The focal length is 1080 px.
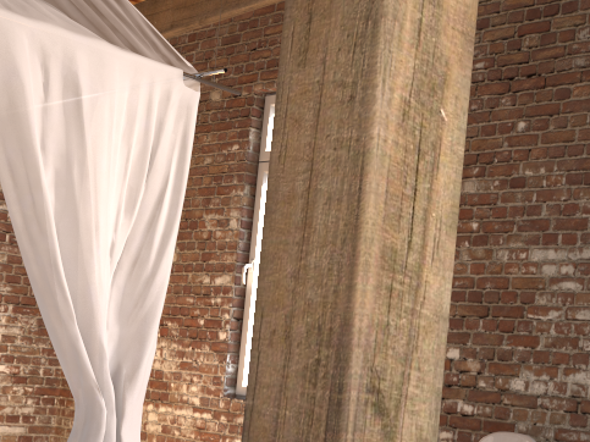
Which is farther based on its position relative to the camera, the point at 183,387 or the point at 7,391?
the point at 7,391

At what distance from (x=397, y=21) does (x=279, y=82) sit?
11.6 inches

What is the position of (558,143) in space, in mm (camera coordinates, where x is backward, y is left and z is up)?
(-4861, -1189, 349)

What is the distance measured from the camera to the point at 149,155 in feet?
12.4

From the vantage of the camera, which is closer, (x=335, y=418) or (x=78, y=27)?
(x=335, y=418)

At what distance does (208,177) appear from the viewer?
6.66 m

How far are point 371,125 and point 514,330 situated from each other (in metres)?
3.02

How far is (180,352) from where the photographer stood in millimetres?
6583

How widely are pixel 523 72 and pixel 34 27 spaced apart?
2459 mm

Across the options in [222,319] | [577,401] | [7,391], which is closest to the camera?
[577,401]

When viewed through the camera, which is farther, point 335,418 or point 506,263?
point 506,263

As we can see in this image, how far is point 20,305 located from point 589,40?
4235 millimetres

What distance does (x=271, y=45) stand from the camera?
6.42 metres

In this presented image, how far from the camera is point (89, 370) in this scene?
3571mm

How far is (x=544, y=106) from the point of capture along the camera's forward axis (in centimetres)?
495

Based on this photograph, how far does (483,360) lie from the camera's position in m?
4.95

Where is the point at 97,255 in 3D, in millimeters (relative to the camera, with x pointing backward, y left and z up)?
(-3588, 647, -118)

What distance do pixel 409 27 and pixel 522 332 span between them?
2.96 m

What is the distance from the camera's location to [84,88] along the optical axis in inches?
141

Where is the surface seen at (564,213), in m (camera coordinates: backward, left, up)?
(-4.77, -1.20, 0.04)

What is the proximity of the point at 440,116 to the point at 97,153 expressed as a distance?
1701 millimetres

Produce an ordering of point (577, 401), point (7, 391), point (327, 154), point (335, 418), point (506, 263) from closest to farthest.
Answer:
1. point (335, 418)
2. point (327, 154)
3. point (577, 401)
4. point (506, 263)
5. point (7, 391)

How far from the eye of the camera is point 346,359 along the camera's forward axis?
1.98 meters
